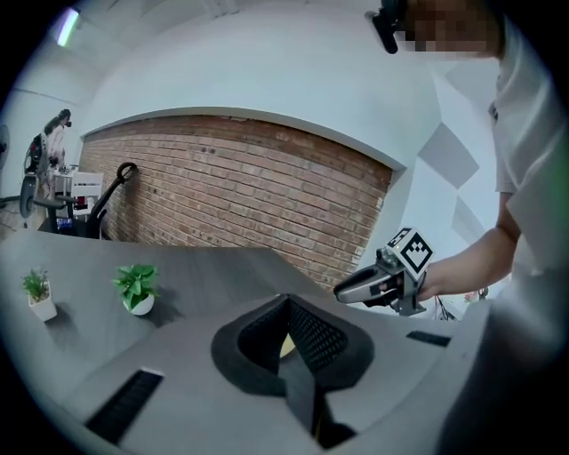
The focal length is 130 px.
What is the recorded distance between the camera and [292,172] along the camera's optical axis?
70.0 cm

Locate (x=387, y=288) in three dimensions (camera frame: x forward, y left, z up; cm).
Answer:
(19.1, -18.1, -10.5)

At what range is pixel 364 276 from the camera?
0.839ft

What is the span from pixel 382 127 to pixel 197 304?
1009mm

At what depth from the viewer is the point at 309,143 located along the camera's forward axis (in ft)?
2.176

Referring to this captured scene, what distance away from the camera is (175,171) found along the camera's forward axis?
743 mm

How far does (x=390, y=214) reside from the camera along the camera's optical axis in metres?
0.600

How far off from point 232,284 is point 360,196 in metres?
0.755

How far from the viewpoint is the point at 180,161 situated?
729mm

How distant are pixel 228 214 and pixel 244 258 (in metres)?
0.348

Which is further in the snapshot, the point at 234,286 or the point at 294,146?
the point at 294,146

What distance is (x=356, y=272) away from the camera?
274 millimetres

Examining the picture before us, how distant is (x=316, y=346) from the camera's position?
6.8 cm

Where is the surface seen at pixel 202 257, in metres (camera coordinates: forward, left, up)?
(0.437, 0.299, -0.103)

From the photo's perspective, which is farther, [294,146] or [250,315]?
[294,146]

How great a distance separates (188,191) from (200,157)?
233 millimetres

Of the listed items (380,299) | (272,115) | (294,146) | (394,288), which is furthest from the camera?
(294,146)

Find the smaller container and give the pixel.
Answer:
(283, 346)
